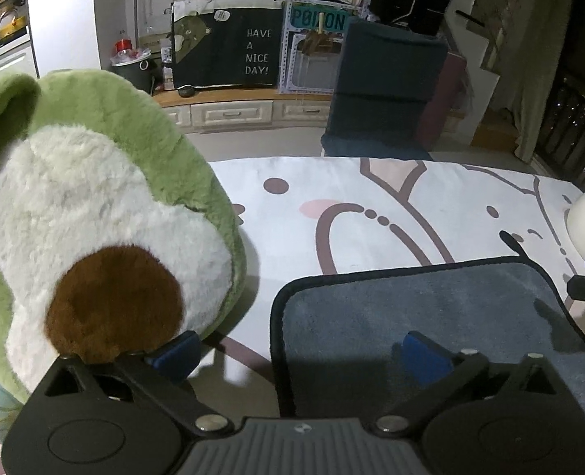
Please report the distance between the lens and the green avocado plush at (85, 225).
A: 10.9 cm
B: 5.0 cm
A

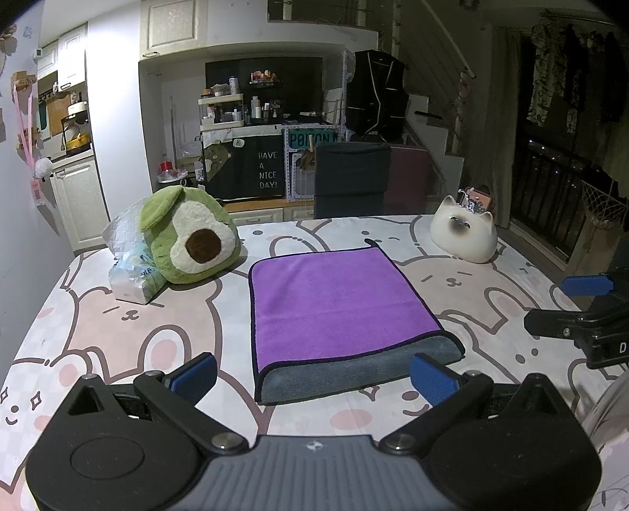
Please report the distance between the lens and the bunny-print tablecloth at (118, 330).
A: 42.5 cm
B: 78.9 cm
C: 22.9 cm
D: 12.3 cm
A

